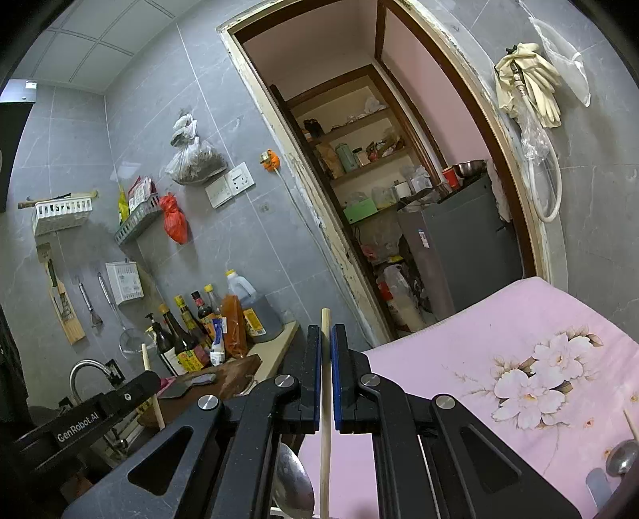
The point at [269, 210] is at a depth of 0.743 m.
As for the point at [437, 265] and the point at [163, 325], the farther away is the point at [437, 265].
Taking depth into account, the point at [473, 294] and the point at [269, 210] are 1.038 m apart.
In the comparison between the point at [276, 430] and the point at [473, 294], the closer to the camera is the point at [276, 430].
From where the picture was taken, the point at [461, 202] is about 0.984 m away.
